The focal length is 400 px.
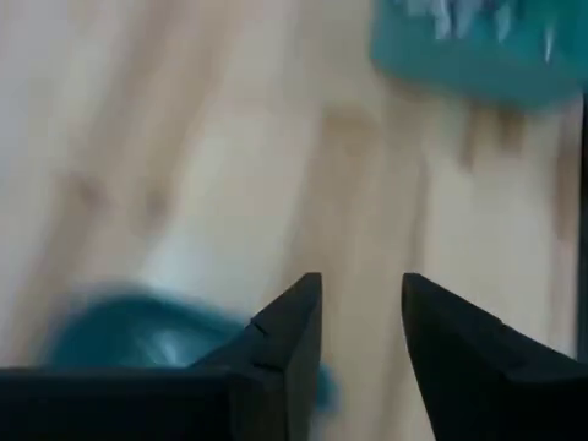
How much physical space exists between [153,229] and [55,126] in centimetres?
11.2

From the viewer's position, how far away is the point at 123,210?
0.301m

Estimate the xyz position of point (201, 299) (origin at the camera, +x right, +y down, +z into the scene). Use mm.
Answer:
(-65, 56, 287)

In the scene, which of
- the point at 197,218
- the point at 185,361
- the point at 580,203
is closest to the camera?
the point at 185,361

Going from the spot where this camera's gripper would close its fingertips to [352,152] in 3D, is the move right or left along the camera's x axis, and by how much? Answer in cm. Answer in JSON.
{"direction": "right", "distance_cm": 3.0}

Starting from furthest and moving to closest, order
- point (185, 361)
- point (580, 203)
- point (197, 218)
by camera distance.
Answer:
point (580, 203) > point (197, 218) > point (185, 361)

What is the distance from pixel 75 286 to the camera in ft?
0.932

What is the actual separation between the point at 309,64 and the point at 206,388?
1.134 feet

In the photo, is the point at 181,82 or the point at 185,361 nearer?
the point at 185,361

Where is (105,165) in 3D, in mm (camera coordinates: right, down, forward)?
(-140, -41, 309)

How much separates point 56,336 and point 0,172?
12.8 centimetres

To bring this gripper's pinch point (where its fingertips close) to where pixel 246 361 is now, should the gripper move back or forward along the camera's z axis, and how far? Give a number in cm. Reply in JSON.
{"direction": "back", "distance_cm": 4.7}

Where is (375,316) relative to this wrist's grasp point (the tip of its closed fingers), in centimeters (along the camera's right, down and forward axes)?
(4.2, 5.1, 18.3)

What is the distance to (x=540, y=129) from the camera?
34.5cm

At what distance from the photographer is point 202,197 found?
30.7cm

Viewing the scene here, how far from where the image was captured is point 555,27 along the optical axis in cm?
35.8

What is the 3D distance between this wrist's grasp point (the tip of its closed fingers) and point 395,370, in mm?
202

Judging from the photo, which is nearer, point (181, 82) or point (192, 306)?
point (192, 306)

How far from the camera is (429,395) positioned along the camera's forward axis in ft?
0.267

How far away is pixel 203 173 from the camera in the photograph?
1.027 feet

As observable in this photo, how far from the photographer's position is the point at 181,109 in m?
0.326

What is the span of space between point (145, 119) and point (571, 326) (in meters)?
0.377

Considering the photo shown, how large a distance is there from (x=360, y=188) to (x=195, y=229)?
5.20 inches

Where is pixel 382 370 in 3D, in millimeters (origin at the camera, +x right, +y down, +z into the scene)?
(64, 108, 280)

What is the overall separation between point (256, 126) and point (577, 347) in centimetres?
31.1

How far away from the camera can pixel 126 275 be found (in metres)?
0.288

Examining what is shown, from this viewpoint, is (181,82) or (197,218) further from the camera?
(181,82)
